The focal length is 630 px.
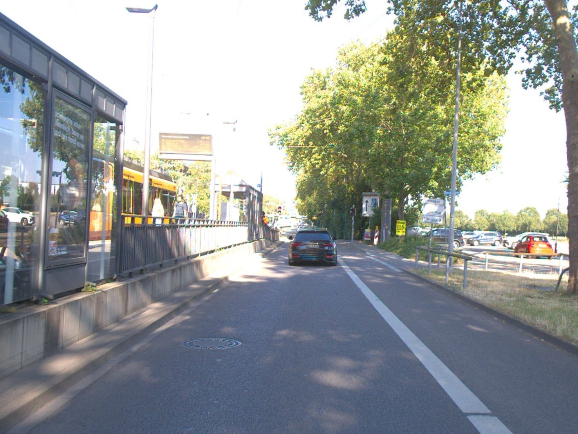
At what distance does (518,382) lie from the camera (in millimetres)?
6142

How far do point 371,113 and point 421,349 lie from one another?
1234 inches

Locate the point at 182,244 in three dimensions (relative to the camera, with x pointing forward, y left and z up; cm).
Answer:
(1418, 236, -59)

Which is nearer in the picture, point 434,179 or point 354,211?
point 434,179

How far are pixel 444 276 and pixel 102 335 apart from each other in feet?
39.6

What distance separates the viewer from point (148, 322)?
9.05 m

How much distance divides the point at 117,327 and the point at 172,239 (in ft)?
15.5

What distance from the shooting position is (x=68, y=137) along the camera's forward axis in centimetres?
733

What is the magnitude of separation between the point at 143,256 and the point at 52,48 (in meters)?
4.13

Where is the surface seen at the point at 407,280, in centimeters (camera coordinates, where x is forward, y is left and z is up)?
(1781, -338, -170)

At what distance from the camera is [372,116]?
3848cm

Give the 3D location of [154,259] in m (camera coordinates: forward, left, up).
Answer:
(11.62, 2.45, -0.74)

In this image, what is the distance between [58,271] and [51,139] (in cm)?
143

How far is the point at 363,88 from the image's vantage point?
39566 millimetres

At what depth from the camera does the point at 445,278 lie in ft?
56.4

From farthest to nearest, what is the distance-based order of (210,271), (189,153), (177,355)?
(189,153) > (210,271) > (177,355)

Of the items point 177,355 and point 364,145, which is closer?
point 177,355

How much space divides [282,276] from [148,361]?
11724 millimetres

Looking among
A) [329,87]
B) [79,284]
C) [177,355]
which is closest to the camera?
[177,355]

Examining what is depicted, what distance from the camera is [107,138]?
344 inches

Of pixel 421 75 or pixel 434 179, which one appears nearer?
pixel 421 75

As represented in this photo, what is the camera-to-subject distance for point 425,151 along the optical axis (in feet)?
123

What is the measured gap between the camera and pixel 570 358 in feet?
23.8
